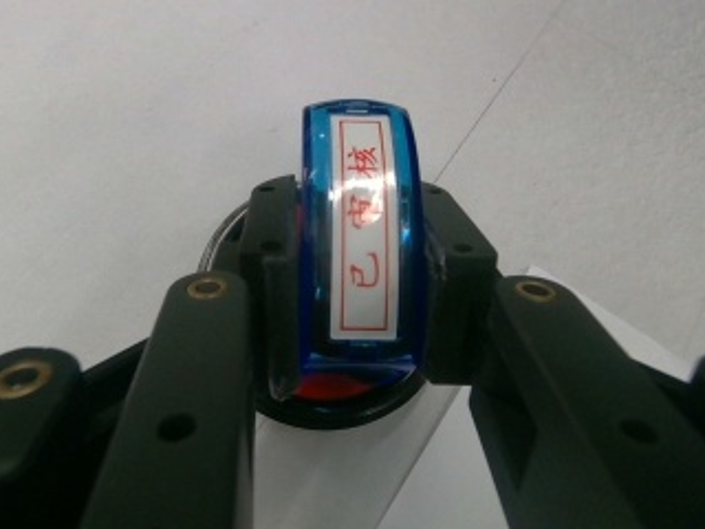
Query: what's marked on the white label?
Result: red Chinese characters inside a red border
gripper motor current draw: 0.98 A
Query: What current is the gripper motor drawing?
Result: The gripper motor is drawing 0.98 A.
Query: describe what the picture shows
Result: A black gripper is holding a translucent blue stamp with a white label, above a round black-rimmed item on a pale surface.
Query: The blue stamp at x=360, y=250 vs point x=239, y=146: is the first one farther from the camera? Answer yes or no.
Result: No
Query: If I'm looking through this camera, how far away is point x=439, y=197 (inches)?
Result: 4
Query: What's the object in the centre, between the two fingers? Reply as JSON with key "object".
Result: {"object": "blue stamp"}
